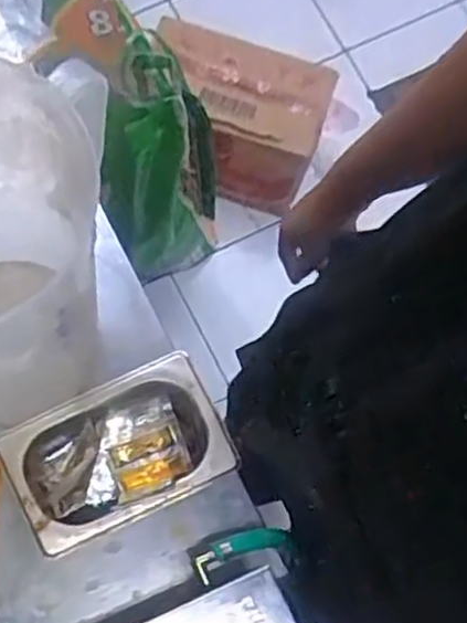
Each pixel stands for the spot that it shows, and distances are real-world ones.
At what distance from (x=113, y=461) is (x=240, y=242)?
3.492 feet

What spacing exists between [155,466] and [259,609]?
14.1 centimetres

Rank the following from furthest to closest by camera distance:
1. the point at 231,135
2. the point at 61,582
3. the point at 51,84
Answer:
the point at 231,135, the point at 61,582, the point at 51,84

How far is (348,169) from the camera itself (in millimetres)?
740

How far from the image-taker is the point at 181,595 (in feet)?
2.10

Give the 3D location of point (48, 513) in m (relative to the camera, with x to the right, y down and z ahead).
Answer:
(-0.147, 0.160, 0.572)

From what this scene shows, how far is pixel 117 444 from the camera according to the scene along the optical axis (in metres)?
0.60

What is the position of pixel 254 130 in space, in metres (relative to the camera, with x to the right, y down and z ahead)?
(0.028, -0.312, 1.470)

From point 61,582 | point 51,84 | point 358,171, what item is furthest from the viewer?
point 358,171

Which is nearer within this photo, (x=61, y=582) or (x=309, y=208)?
(x=61, y=582)

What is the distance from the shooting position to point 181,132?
46.09 inches

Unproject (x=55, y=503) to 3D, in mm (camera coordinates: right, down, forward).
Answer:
(-146, 158, 597)

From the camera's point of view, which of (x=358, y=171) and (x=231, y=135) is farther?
(x=231, y=135)

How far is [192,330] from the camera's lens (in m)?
1.61

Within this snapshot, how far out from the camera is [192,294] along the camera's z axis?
160.0 cm

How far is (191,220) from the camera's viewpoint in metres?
1.40

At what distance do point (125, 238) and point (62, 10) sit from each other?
34.1cm

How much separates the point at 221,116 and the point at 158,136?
326 millimetres

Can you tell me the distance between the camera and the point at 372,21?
1.80 m

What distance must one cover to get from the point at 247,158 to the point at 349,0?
500mm

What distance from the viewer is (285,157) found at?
1.56 metres

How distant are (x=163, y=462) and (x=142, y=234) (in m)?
0.78
